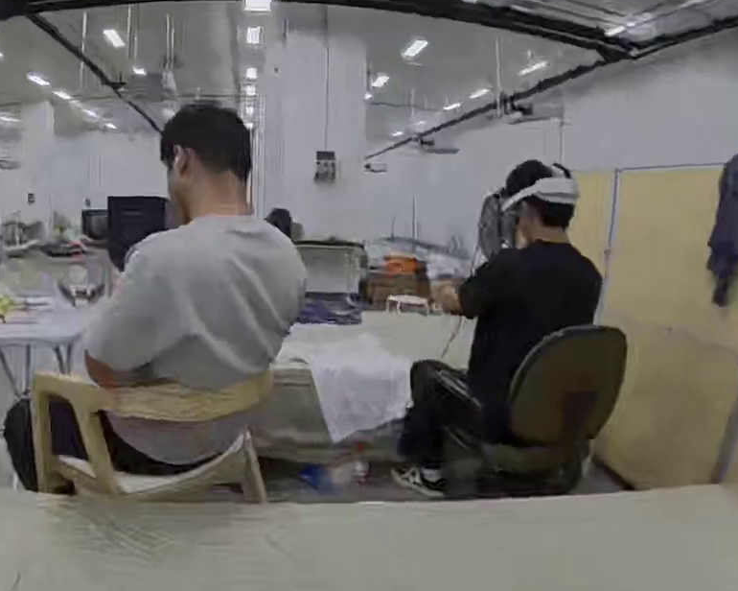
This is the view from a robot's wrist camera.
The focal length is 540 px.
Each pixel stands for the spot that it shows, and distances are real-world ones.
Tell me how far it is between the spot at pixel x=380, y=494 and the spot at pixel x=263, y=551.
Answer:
Estimated: 1.25 metres.
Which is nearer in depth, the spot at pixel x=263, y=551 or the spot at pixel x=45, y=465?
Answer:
The spot at pixel x=263, y=551.
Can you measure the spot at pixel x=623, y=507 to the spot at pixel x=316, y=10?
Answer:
Approximately 6.58 metres.
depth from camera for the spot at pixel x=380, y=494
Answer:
That's 2.03 metres.
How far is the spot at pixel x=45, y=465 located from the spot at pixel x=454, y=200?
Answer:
It comes to 7.41 metres.
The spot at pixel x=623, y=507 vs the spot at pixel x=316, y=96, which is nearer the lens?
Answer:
The spot at pixel x=623, y=507, it seems.
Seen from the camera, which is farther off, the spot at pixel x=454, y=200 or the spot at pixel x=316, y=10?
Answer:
The spot at pixel x=454, y=200 is farther.
